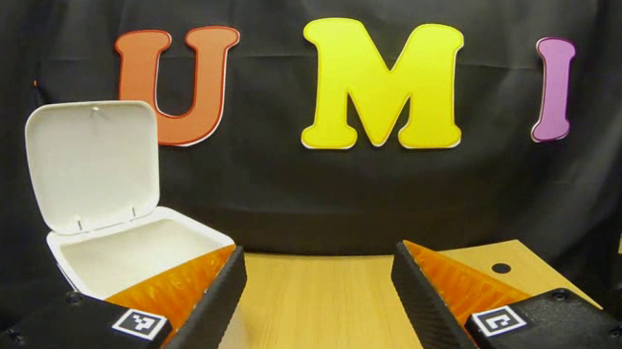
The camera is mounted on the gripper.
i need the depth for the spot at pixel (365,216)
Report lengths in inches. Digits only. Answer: 26.7
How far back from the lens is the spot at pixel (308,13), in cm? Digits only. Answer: 53.6
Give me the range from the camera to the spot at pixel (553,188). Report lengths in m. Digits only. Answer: 0.632
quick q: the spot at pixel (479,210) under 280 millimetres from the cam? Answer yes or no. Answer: no
